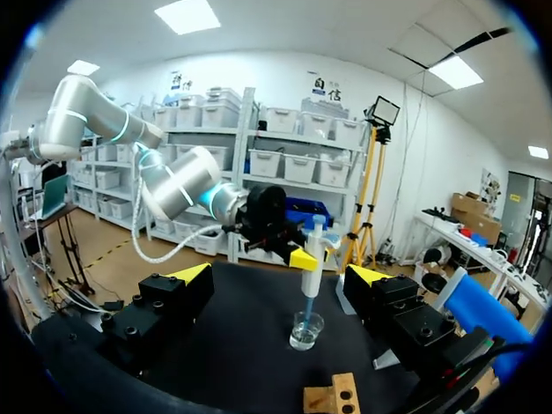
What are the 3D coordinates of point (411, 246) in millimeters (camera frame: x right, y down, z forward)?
(2010, 604, 2184)

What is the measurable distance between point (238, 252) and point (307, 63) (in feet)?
7.989

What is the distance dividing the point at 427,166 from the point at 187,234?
3329 mm

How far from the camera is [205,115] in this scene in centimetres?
160.2

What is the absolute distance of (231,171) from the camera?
1772 mm

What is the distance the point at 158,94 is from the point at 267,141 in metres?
1.939

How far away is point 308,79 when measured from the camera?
188.7 cm

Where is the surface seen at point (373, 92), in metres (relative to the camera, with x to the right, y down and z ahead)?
(1.279, -1.501, 1.846)

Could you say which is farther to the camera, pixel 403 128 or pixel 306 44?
pixel 403 128

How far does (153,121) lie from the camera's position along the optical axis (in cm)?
166.1

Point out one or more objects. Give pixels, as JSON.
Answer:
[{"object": "beaker", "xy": [305, 331]}]

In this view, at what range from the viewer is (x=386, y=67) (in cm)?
155.8

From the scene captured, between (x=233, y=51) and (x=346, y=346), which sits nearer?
(x=346, y=346)

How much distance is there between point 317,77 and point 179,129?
1.741 metres

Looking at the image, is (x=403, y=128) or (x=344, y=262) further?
(x=403, y=128)

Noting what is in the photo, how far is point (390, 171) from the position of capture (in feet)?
6.823

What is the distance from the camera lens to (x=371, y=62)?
1606 mm

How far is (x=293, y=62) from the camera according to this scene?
1.835 m
